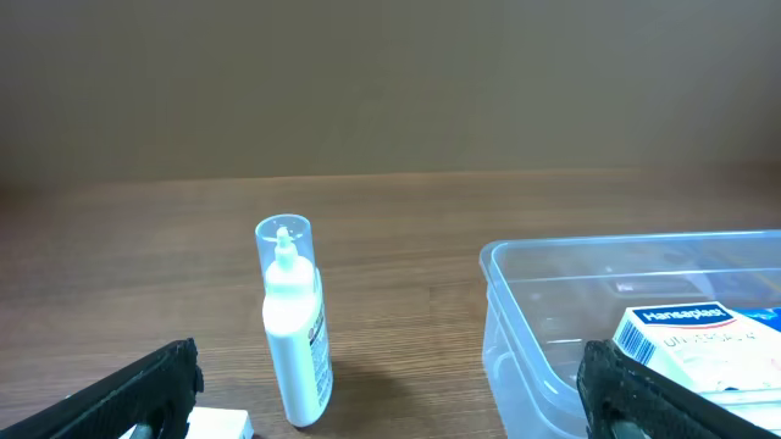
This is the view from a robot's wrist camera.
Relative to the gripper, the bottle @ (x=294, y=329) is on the left.
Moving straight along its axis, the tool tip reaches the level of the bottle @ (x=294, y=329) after 87 millimetres.
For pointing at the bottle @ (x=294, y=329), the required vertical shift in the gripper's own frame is down.
